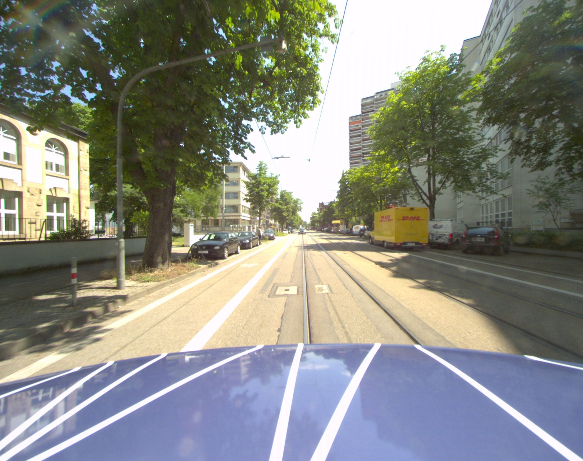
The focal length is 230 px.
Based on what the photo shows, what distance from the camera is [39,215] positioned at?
13.5m

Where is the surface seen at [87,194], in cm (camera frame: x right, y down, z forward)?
(-1399, -246, 1631)

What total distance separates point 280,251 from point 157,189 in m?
10.3

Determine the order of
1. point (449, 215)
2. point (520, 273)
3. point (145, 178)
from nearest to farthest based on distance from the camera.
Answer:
point (145, 178)
point (520, 273)
point (449, 215)

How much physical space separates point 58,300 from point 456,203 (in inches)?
1715

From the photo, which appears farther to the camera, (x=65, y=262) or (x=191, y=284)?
(x=65, y=262)

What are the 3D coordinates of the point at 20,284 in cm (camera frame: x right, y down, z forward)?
(-771, 154, 686)

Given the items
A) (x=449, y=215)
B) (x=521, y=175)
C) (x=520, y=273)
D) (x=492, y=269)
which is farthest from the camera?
(x=449, y=215)

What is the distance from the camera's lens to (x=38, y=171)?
44.2 ft

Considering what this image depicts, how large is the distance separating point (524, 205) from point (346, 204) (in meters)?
34.4

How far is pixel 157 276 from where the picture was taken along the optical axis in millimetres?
7397

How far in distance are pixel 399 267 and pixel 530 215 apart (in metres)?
17.8

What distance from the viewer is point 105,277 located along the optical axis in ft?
23.8

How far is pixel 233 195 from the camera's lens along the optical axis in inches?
2774

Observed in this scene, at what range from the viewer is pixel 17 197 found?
12721mm

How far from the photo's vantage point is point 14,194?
41.3 feet

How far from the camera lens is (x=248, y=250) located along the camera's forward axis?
18.3 meters

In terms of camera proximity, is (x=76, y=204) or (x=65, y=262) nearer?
(x=65, y=262)

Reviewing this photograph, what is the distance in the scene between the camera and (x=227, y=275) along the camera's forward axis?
28.3 feet

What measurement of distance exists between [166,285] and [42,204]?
42.8 feet

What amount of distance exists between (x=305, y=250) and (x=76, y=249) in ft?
38.8

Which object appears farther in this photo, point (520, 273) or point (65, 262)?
point (65, 262)

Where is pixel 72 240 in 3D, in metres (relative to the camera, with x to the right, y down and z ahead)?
(-9.83, 0.46, 10.71)
